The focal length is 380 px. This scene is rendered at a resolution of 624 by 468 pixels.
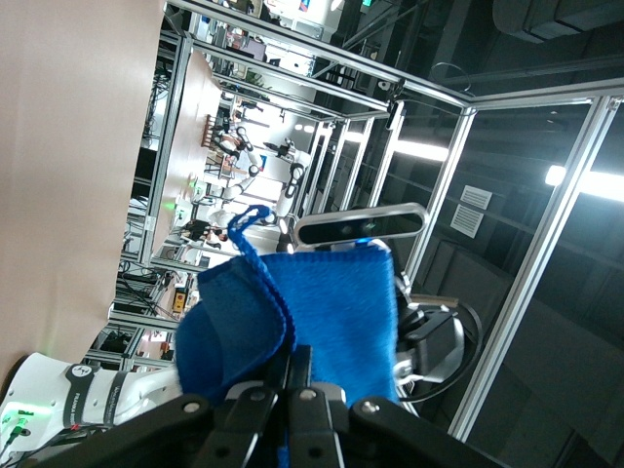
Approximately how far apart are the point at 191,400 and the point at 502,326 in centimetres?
101.9

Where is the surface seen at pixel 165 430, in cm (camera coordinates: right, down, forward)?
(-4.0, 5.1, 9.9)

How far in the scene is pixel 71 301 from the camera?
987 mm

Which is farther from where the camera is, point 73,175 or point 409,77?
point 409,77

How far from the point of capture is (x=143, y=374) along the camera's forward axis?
852 mm

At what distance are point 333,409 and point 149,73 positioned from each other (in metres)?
1.381

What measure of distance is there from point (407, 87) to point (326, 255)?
1.302 m

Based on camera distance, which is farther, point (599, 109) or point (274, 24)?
point (274, 24)

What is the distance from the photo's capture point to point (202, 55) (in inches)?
85.24

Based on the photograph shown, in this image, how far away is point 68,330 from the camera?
1.008 metres

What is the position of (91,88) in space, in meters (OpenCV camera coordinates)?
(-0.488, -0.327, 0.816)

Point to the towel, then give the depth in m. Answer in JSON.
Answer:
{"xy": [332, 301], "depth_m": 0.175}

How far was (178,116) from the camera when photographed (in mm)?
1933

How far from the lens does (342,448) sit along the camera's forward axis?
0.109m

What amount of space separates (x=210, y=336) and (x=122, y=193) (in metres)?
1.255

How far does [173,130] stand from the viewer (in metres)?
1.884

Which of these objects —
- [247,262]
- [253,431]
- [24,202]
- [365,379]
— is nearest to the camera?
[253,431]

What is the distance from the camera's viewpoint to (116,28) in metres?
0.885
